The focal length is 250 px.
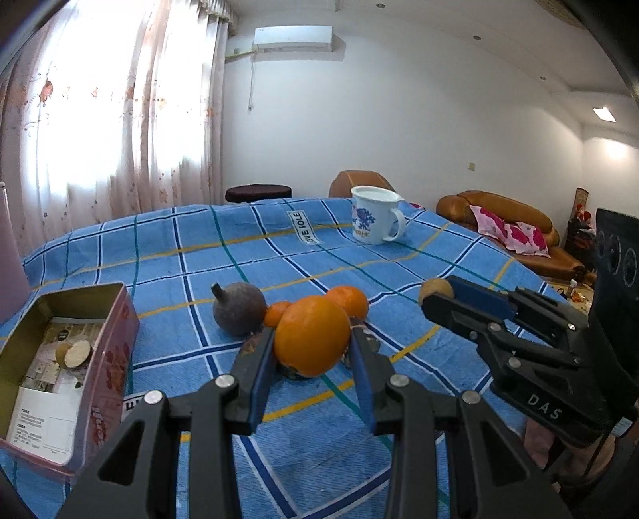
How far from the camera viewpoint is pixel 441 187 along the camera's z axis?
236.9cm

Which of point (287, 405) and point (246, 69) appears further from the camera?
point (246, 69)

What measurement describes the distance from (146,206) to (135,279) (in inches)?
51.04

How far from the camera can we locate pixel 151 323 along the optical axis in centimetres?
21.4

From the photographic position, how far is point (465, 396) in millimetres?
63

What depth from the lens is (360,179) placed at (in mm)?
1433

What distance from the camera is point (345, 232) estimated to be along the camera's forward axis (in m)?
0.500

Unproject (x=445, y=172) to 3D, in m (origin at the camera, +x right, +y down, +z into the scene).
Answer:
(1.490, -1.137, 2.286)

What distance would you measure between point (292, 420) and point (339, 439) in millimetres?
34

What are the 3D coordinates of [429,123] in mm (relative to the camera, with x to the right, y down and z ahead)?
(1267, -1618, 2061)

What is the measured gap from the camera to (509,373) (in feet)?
0.241

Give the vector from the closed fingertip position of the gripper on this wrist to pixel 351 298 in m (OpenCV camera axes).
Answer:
(0.037, -0.011, 0.099)

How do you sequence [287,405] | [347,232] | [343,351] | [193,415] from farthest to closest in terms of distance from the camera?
[347,232] → [287,405] → [343,351] → [193,415]

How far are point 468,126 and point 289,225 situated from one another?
288.2cm

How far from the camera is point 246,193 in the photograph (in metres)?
1.958

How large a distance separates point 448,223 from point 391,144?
87.75 inches

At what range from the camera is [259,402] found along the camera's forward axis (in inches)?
2.94

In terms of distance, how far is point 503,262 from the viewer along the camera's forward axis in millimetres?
318

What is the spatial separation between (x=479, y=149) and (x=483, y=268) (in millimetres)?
2846

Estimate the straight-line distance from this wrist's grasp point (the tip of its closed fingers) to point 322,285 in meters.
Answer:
0.177

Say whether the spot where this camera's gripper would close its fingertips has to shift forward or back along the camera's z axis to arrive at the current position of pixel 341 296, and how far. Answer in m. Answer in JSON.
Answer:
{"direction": "forward", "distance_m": 0.101}

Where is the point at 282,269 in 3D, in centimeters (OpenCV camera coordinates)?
(-4.2, -0.5, 33.9)

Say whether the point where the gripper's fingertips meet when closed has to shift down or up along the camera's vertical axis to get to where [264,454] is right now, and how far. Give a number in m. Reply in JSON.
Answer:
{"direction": "down", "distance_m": 0.076}

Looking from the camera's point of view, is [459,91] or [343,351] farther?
[459,91]

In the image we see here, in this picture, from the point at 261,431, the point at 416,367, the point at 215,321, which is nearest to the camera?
the point at 261,431

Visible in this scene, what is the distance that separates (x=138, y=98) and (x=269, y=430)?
1.646m

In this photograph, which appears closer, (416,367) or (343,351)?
(343,351)
